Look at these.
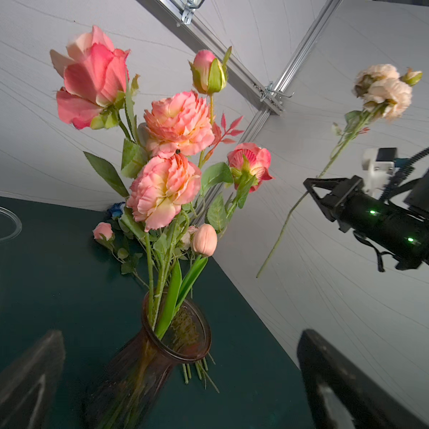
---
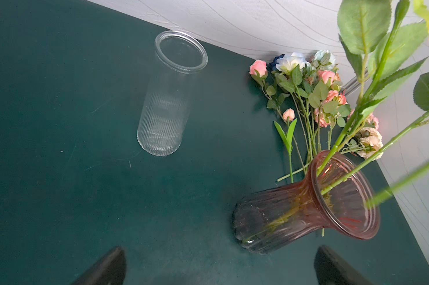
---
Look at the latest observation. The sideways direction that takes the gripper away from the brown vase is left.
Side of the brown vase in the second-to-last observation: left.
